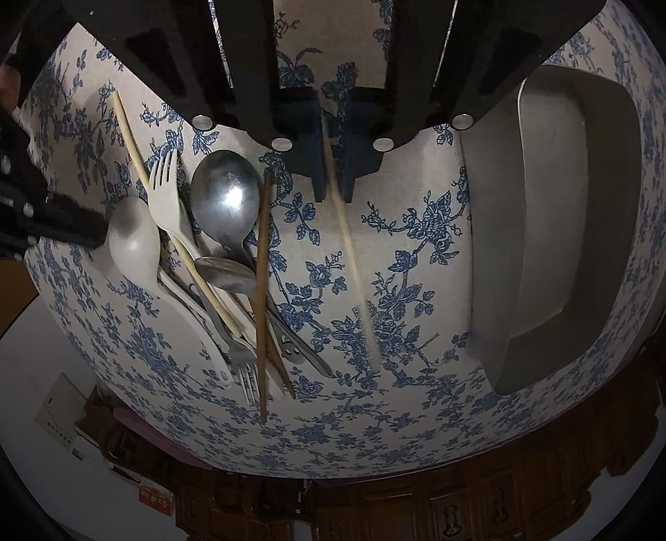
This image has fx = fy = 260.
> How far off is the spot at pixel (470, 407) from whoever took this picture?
24.5 cm
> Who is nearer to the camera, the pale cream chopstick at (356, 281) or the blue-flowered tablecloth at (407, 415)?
the pale cream chopstick
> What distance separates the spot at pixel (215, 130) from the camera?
11.5 cm
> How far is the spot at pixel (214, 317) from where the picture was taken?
16.2 cm
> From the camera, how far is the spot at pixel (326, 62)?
9.9 cm
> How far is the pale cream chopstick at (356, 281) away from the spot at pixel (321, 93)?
11.0 cm
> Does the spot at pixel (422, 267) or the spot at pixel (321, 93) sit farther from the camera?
the spot at pixel (422, 267)
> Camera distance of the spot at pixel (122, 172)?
12.2 cm
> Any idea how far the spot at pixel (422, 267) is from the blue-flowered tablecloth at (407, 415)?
19.9 cm
